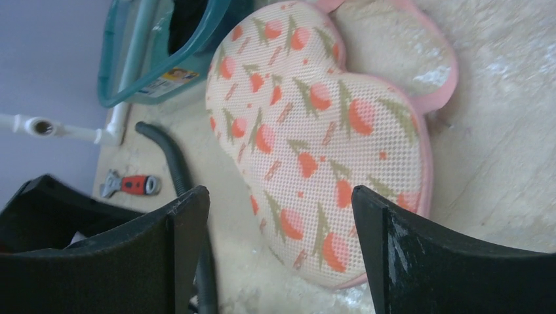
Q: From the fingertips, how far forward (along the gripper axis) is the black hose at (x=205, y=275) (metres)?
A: Around 0.030m forward.
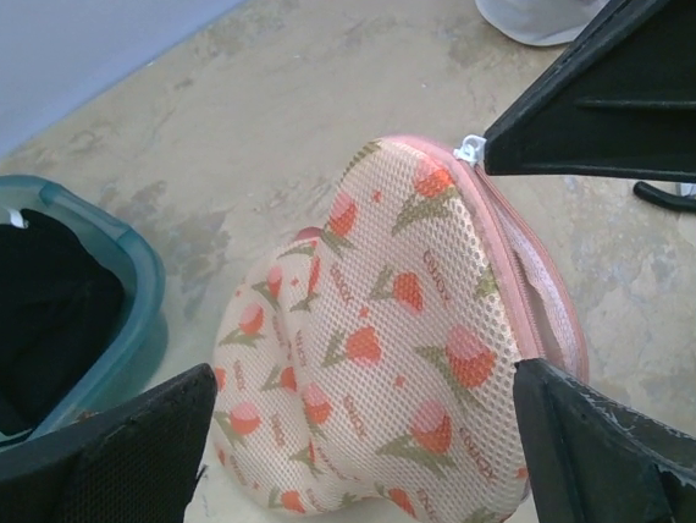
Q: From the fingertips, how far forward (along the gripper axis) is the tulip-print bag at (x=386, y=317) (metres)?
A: Around 0.053m forward.
